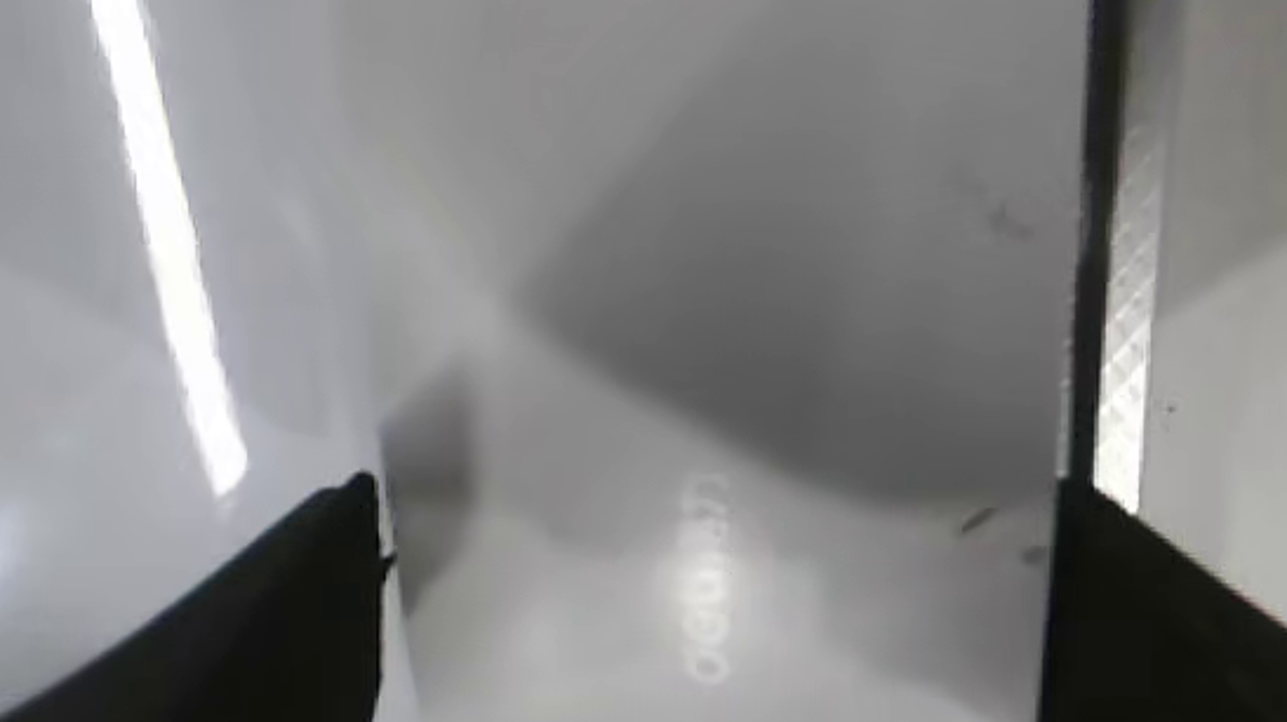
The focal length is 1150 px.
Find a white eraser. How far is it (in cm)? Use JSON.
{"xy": [723, 335], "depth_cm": 9.7}
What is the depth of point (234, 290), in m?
0.139
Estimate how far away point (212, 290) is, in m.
0.139
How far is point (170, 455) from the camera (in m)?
0.149
